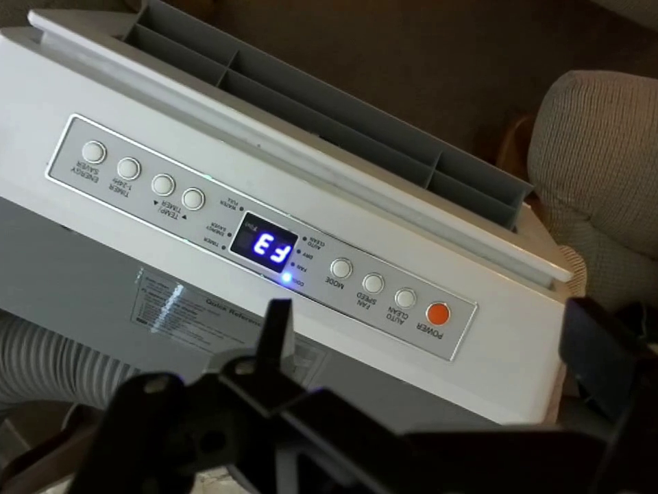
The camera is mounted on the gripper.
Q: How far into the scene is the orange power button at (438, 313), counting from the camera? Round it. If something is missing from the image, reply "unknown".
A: 36 centimeters
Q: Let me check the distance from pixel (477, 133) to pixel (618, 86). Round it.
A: 46 centimeters
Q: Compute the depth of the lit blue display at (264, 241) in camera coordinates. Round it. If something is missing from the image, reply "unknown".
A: 35 centimeters
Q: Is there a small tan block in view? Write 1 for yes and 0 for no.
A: 0
